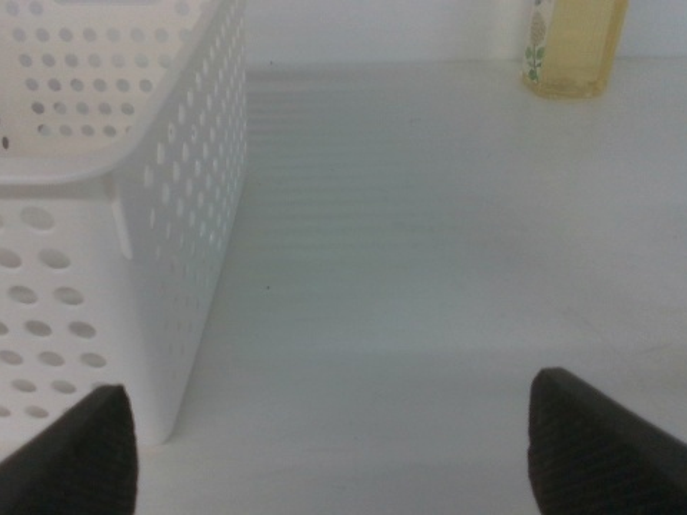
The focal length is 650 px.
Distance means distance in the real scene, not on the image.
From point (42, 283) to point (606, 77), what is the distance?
483 millimetres

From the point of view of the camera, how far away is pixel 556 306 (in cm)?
33.6

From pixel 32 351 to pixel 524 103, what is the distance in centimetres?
46.7

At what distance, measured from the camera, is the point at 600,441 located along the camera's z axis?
0.311ft

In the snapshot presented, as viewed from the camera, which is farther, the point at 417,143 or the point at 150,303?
the point at 417,143

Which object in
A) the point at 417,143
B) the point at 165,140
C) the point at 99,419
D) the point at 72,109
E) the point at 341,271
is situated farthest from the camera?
the point at 417,143

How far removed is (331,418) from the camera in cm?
27.7

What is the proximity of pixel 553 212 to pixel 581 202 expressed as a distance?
0.024 metres

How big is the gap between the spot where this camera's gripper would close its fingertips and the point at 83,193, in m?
0.102

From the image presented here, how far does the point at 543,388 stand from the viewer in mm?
114

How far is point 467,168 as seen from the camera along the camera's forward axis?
0.467 m

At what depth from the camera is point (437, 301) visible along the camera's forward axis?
1.122ft

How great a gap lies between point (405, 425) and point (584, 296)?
0.130 m

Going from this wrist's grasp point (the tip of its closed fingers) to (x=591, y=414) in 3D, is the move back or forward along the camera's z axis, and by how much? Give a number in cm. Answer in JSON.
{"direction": "back", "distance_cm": 2.1}

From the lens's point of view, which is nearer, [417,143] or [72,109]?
[72,109]

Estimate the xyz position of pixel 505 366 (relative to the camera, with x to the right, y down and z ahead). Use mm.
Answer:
(75, 50, 302)

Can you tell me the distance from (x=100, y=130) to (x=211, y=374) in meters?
0.216

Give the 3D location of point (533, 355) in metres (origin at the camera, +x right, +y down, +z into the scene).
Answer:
(0.089, 0.046, 0.308)

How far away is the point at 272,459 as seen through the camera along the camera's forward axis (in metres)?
0.260

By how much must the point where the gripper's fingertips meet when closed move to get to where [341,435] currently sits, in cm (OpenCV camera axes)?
(0.0, 4.3, 15.0)

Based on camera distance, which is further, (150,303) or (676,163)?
(676,163)

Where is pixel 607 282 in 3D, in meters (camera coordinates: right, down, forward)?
(0.140, 0.013, 0.353)

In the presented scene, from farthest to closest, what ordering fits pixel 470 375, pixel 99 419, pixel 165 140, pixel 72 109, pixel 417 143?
pixel 417 143 > pixel 72 109 > pixel 470 375 > pixel 165 140 > pixel 99 419

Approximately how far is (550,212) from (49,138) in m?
0.334

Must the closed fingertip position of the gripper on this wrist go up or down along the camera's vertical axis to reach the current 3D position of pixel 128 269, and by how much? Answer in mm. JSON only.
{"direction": "up", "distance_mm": 27}

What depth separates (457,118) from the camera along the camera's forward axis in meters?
0.546

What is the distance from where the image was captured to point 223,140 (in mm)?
330
